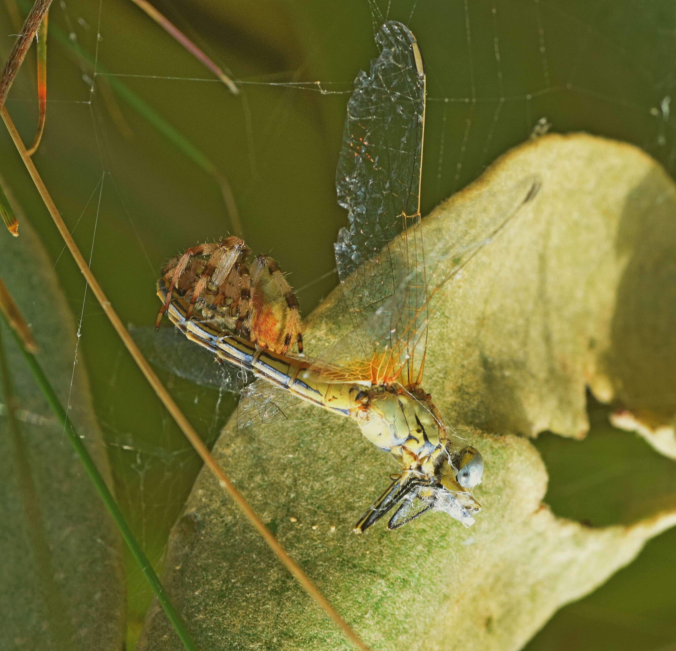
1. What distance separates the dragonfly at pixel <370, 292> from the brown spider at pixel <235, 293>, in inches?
0.5
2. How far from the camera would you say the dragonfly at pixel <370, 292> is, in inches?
2.5
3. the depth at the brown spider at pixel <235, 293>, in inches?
2.6
